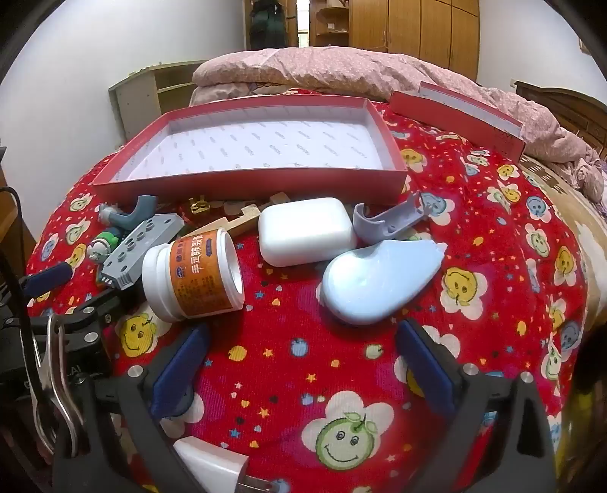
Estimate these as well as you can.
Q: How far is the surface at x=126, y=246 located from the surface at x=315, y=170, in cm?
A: 14cm
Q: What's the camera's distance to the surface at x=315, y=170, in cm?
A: 14cm
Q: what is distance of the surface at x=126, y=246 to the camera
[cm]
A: 12cm
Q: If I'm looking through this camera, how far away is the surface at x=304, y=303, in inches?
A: 5in
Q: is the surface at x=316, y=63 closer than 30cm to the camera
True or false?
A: False
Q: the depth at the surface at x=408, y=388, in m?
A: 0.09m
